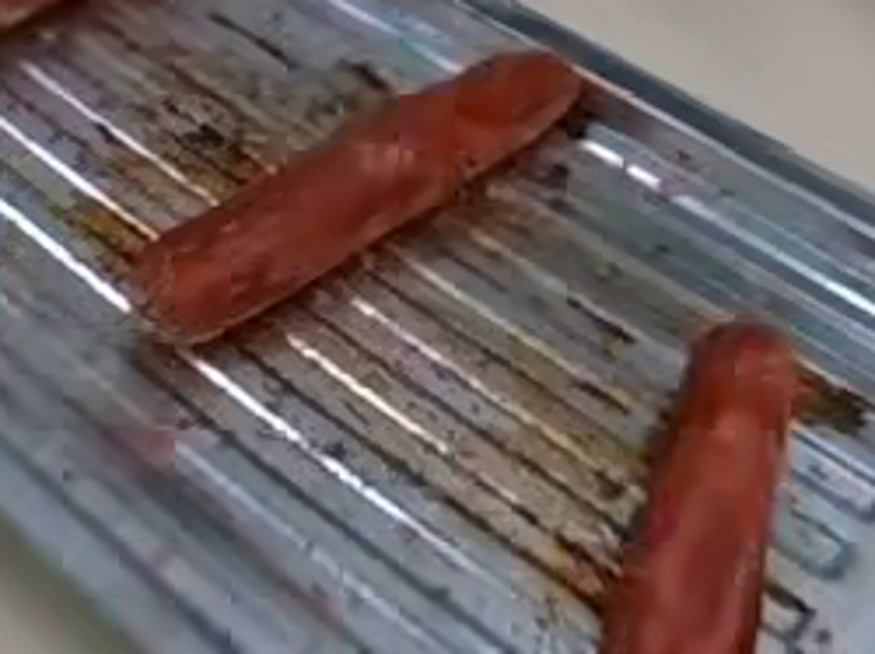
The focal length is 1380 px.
<question>Quick check: is the reddish-brown sausage less than 40 millimeters wide? Return a boolean.</question>
<answer>true</answer>
<question>How should the reddish-brown sausage at 418,148 be displaced, using the camera's left/right, up/down and forward/back directions, so that it sits where the shiny ridged steel tray at 348,515 is? No need to be exact.</question>
<answer>10 millimeters left / 53 millimeters down / 29 millimeters back</answer>
